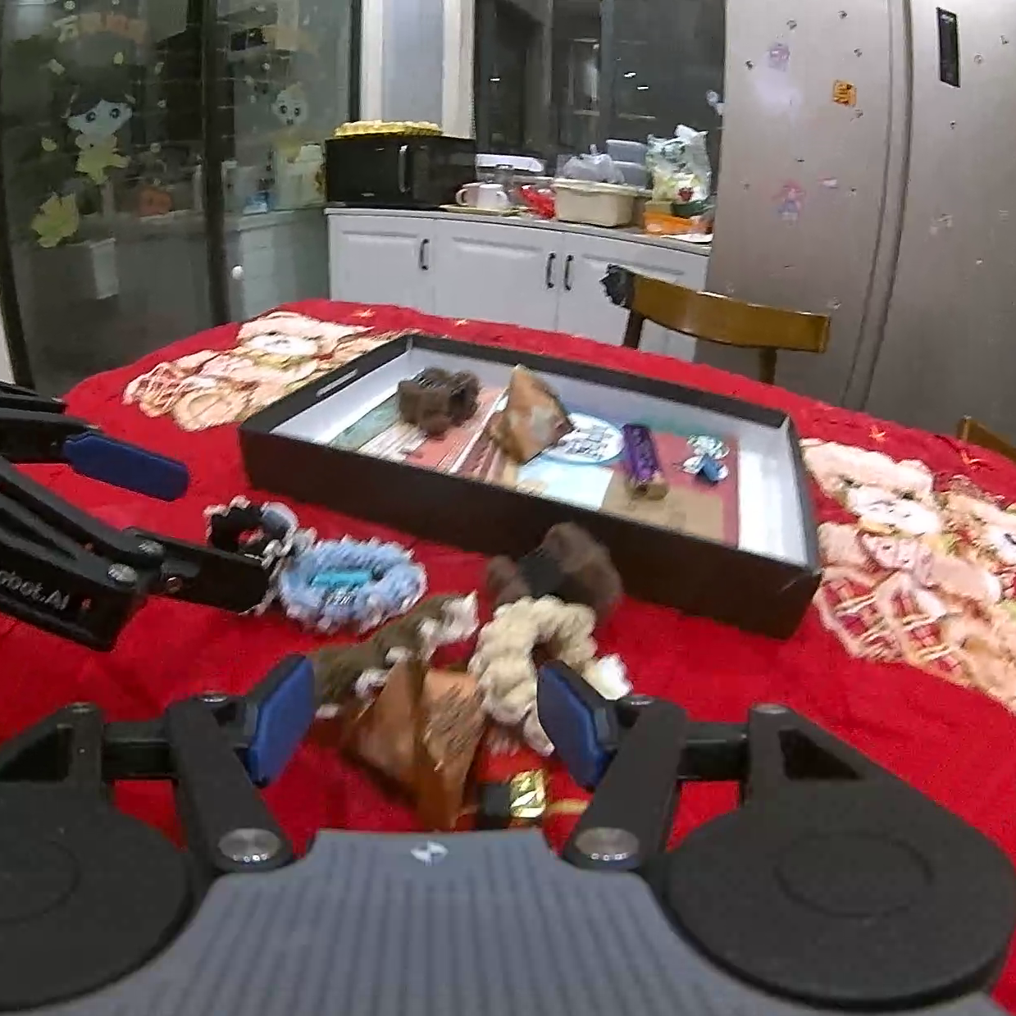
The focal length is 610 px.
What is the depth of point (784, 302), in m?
1.168
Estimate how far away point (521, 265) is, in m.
1.785
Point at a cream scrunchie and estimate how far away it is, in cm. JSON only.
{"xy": [503, 667], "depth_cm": 20.1}
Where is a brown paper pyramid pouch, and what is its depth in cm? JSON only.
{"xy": [535, 423], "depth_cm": 38.0}
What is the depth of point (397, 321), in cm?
68.3
